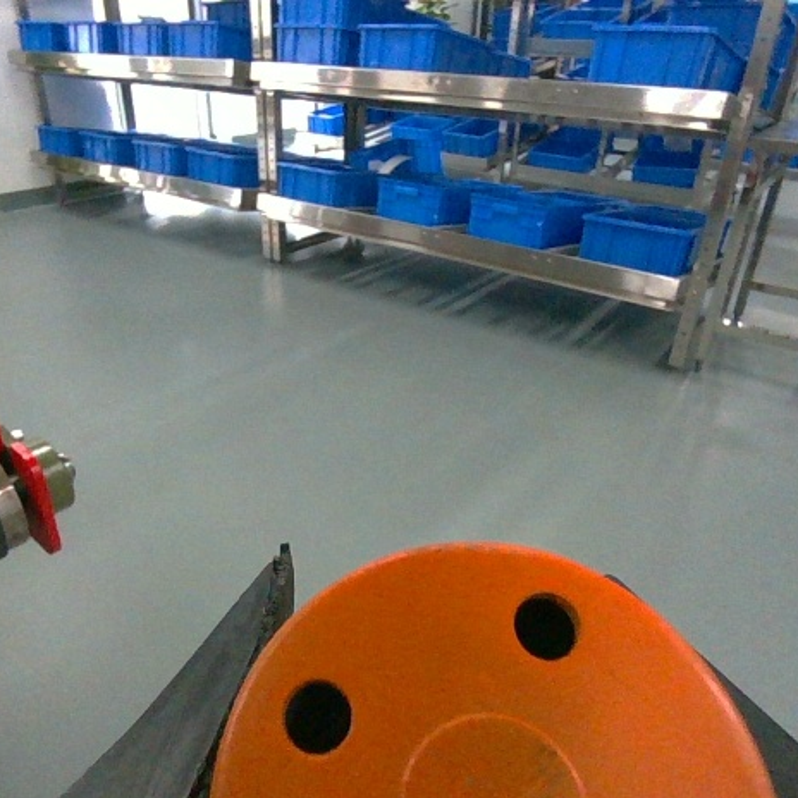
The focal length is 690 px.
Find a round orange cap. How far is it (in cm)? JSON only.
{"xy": [497, 705], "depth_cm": 6.8}
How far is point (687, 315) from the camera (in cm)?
238.2
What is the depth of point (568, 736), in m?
0.068
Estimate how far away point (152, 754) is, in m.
0.063
